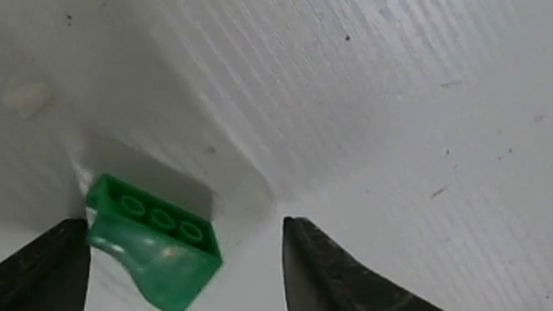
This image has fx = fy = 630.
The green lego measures 19 mm across.
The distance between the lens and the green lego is 138 mm.
